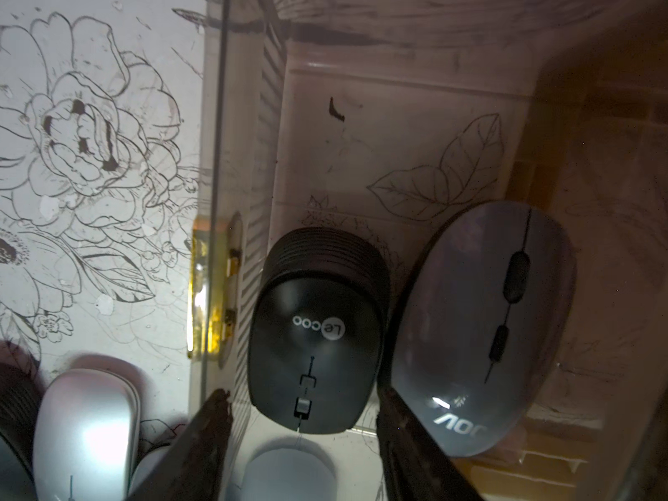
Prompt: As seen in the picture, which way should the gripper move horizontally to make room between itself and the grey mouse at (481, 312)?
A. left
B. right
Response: A. left

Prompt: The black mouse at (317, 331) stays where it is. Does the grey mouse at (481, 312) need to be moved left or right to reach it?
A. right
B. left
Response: B. left

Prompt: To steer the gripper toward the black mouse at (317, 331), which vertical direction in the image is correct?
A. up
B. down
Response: A. up

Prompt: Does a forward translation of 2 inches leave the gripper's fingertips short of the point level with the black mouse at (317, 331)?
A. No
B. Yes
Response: A. No

